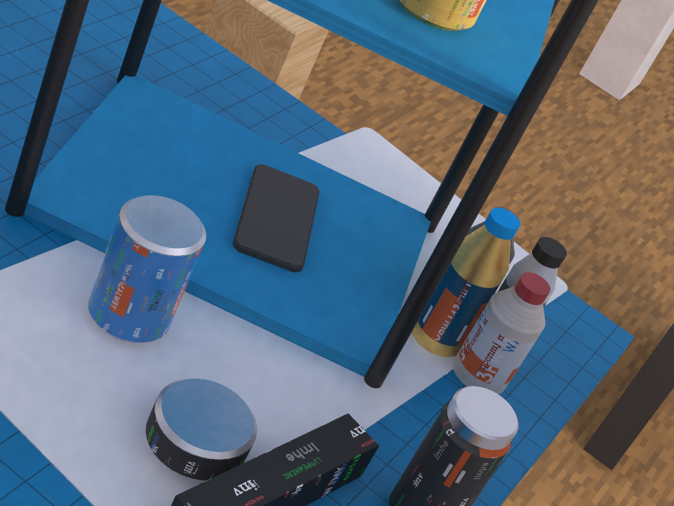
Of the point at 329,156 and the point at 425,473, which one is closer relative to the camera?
the point at 425,473

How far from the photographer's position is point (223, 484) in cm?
101.1

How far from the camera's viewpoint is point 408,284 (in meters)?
1.34

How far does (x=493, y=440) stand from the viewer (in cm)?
102.9

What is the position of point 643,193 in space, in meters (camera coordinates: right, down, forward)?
(0.748, -0.145, 3.283)

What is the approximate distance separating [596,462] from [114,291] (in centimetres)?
151.7

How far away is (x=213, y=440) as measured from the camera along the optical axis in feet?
3.44

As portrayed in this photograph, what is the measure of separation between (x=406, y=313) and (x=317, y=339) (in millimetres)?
98

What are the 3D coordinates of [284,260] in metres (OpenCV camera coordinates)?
(-0.050, 0.007, 1.278)

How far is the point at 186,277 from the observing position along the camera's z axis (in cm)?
112.1

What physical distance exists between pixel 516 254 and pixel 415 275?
157 mm

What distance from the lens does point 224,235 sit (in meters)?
1.29

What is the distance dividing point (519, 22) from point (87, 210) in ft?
1.40

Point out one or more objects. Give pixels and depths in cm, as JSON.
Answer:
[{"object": "can", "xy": [200, 429], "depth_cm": 105.3}]

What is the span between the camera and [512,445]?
1.24 meters

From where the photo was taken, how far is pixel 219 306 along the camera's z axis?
122.5 centimetres

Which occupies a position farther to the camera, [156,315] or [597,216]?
[597,216]

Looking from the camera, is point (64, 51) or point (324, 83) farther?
point (324, 83)
